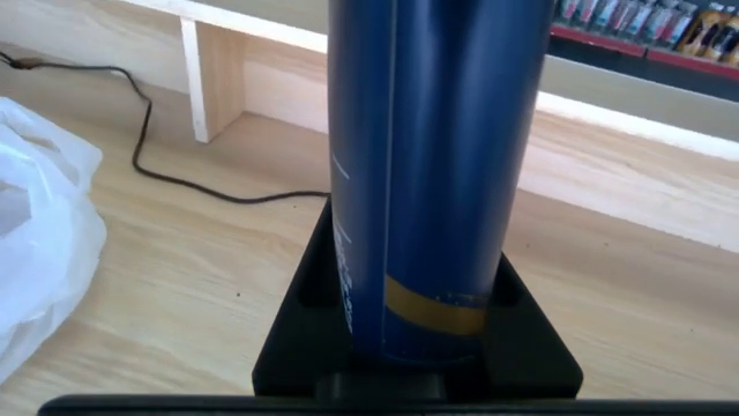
<question>Need depth of the point at <714, 47> from the camera.
[A] 0.561 m [B] 0.906 m [C] 1.463 m</question>
<answer>[C] 1.463 m</answer>
<question>I want to know how far the point at <17, 151> is from the camera.
[A] 0.151 m [B] 0.280 m</question>
<answer>[B] 0.280 m</answer>
<question>Need the farther of the point at <716, 38> and the point at <180, 102> from the camera.
[A] the point at <180, 102> [B] the point at <716, 38></question>
<answer>[B] the point at <716, 38></answer>
<question>need distance the point at <180, 102> to the point at <17, 151>
[A] 0.262 m [B] 0.704 m [C] 1.156 m [D] 0.429 m</question>
<answer>[A] 0.262 m</answer>
<question>Under 0.73 m from the camera, the point at <562, 325>?
[A] Yes [B] No</question>
<answer>[A] Yes</answer>
<question>does the point at <322, 317> sit closer to the lens than the point at <670, 51> does
[A] Yes [B] No</question>
<answer>[A] Yes</answer>
<question>Please determine how far apart the point at <562, 325> and the point at <716, 38> are.
[A] 8.491 m [B] 0.817 m [C] 3.891 m [D] 1.783 m</question>
<answer>[D] 1.783 m</answer>
